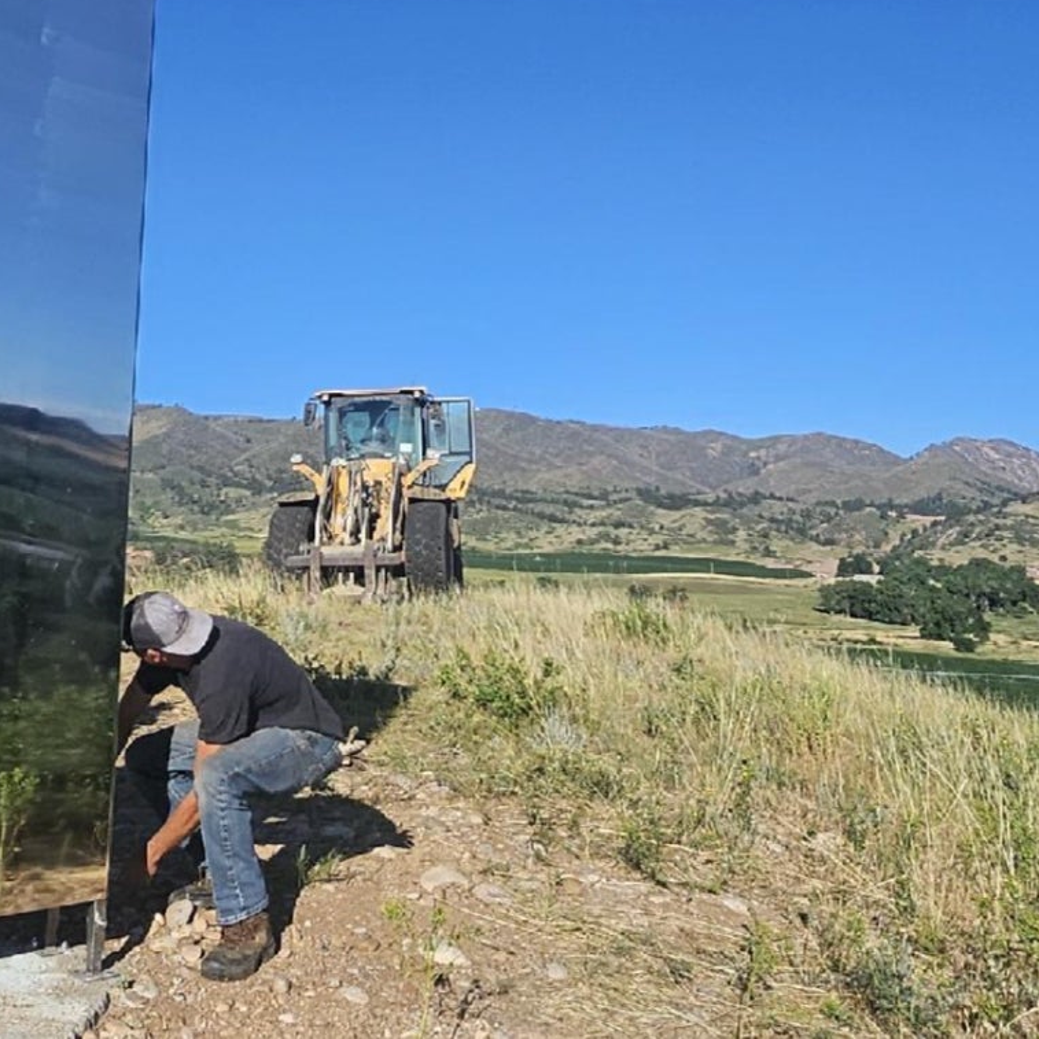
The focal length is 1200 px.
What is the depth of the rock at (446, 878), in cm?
485.2
